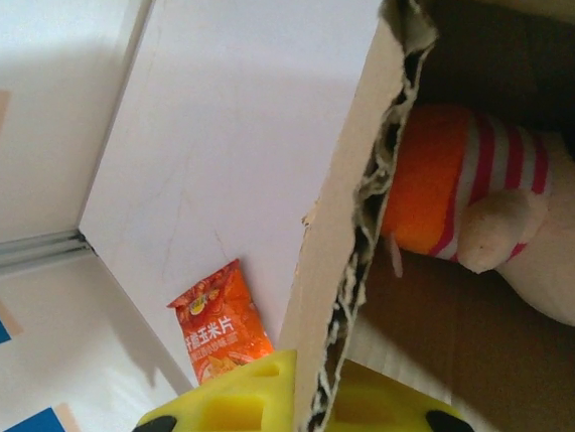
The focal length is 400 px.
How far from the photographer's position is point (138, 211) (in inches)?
21.14

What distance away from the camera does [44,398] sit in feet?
1.607

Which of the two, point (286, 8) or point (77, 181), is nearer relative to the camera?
point (286, 8)

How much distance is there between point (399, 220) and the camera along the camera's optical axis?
177 mm

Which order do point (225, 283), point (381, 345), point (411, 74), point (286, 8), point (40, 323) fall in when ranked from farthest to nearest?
point (40, 323)
point (225, 283)
point (286, 8)
point (381, 345)
point (411, 74)

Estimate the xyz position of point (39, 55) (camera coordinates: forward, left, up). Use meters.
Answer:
(0.442, 0.275, 0.178)

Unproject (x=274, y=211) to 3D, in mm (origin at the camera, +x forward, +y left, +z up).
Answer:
(405, 13, 4)

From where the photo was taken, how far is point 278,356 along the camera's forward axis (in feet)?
0.277

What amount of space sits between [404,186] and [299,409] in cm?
12.9

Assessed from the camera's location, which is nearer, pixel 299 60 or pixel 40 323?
pixel 299 60

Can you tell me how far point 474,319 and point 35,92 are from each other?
514 millimetres

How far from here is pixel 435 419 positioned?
0.060m

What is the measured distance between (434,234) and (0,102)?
0.494 meters

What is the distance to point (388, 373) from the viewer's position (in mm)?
159

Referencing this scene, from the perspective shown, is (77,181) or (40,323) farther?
(77,181)

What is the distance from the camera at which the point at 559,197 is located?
0.161 m

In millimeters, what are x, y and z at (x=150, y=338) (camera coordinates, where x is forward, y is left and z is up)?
(600, 208, -187)

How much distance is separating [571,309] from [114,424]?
0.541 metres

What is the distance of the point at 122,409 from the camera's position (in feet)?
1.730

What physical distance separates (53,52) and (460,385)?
0.510 m

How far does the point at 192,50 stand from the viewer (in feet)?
1.431

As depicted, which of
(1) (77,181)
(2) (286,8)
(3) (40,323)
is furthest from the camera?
(1) (77,181)

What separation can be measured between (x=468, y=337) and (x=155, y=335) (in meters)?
0.483
